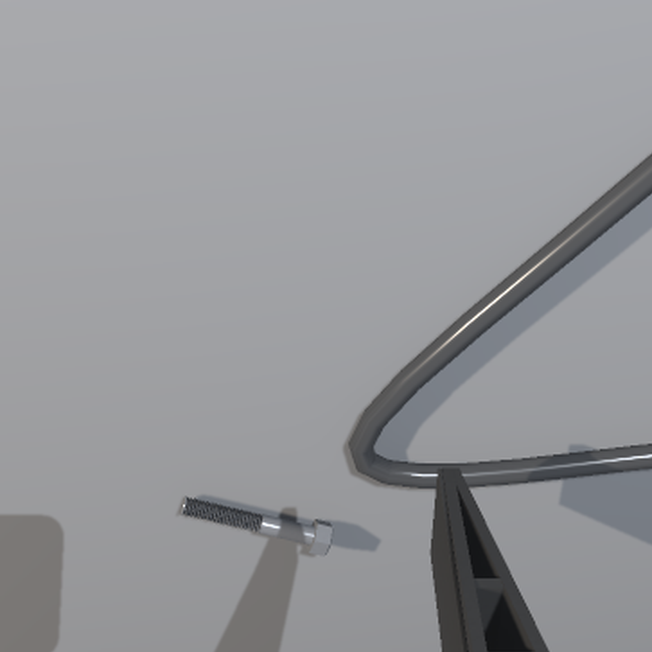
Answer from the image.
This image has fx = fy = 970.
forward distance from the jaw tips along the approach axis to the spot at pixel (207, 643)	0.07m
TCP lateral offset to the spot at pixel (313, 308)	0.02m to the right
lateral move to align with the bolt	0.01m to the right
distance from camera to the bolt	0.24m
